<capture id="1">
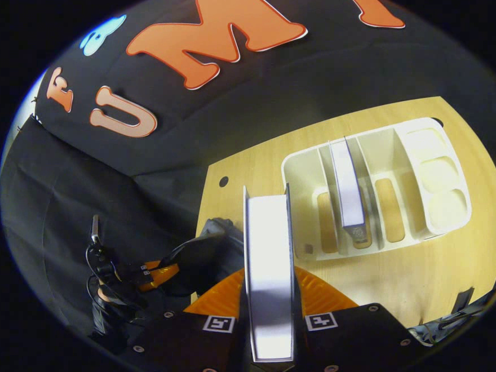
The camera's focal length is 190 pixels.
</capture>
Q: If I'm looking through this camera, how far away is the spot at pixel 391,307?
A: Approx. 22.6 cm.
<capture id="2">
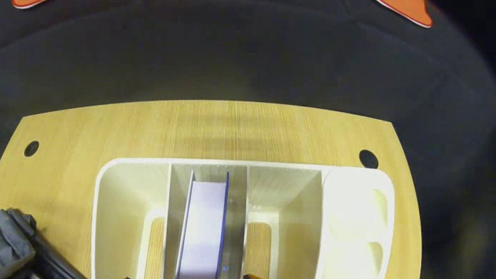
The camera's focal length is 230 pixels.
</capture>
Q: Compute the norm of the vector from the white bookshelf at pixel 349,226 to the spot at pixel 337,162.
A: Approx. 26.3 cm.
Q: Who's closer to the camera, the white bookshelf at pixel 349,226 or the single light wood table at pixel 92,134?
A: The white bookshelf.
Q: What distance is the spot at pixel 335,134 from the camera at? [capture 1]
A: Approx. 55.2 cm.
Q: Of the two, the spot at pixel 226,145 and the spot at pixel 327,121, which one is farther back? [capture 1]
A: The spot at pixel 226,145.
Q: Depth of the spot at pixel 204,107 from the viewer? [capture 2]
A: Approx. 53.9 cm.
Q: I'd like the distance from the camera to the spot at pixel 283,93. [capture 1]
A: Approx. 47.7 cm.
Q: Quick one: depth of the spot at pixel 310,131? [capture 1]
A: Approx. 62.7 cm.
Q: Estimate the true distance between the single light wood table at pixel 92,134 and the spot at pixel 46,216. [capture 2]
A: Approx. 25.5 cm.
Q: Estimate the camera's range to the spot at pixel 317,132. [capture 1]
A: Approx. 60.5 cm.
